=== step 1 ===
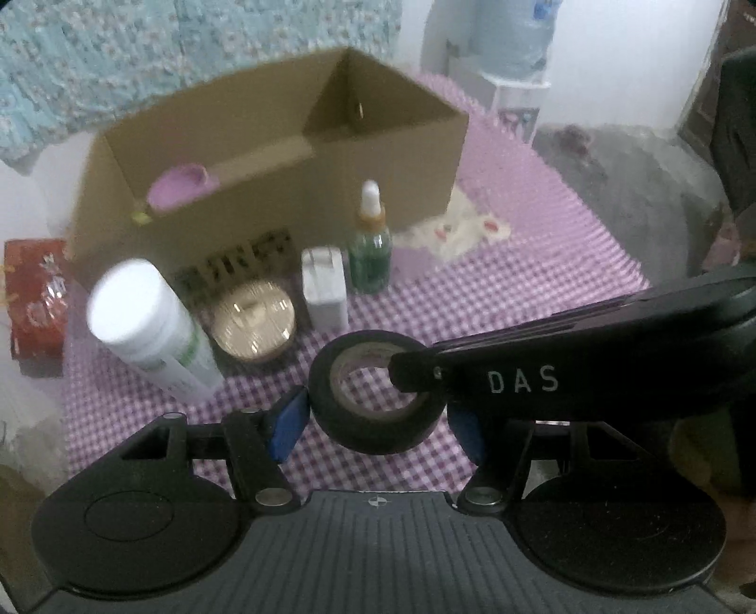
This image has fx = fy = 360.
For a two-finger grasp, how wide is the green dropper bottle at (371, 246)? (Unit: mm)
roughly 27 millimeters
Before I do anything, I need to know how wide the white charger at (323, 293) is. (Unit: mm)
I'd say 30 millimeters.
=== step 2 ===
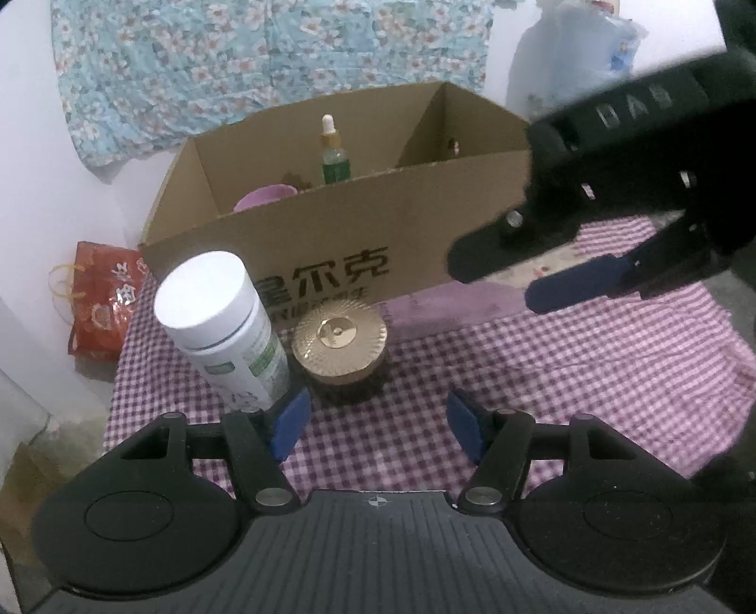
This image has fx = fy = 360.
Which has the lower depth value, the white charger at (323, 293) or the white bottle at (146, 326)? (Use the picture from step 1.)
That would be the white bottle.
